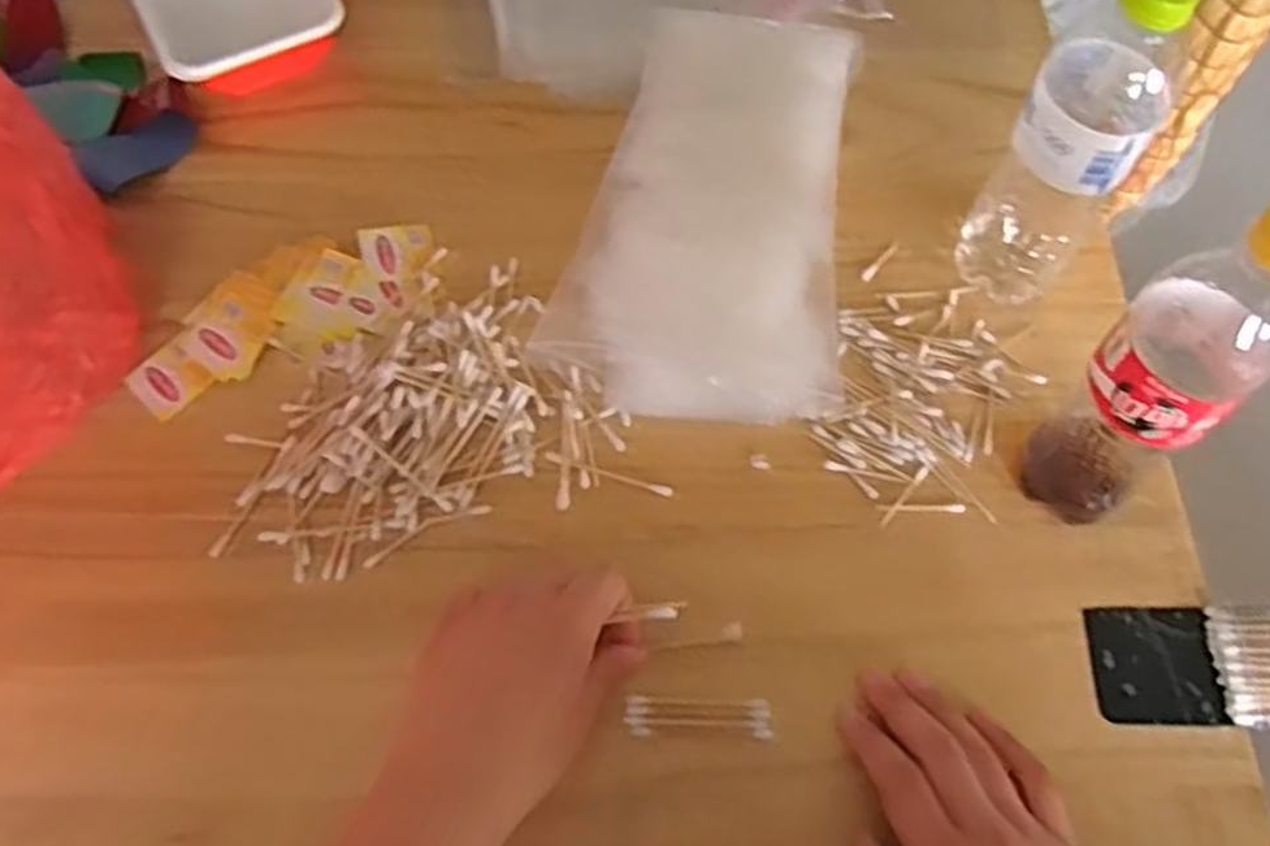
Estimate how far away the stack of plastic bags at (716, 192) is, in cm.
60.4
